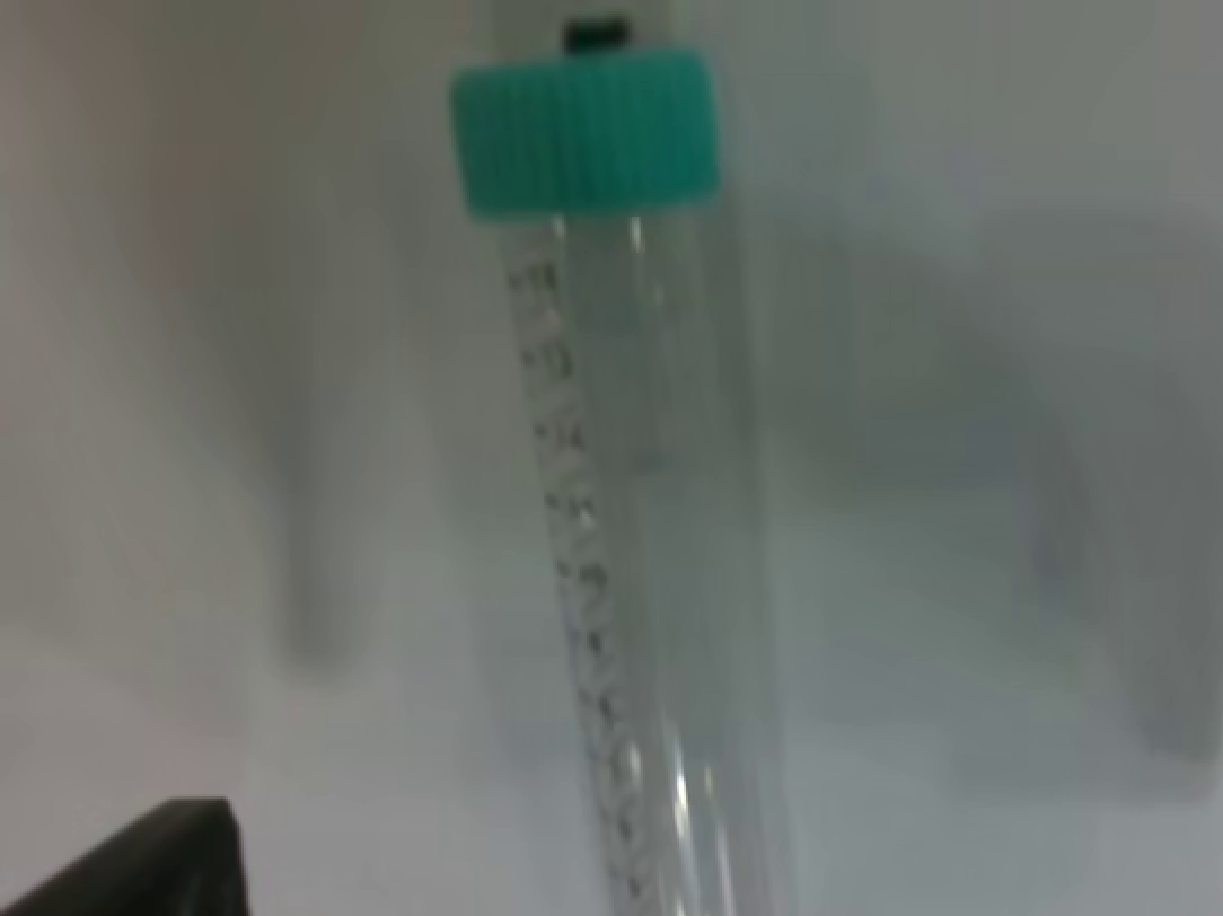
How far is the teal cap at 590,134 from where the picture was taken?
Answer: Approximately 11.6cm.
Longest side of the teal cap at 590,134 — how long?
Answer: Roughly 2.3cm.
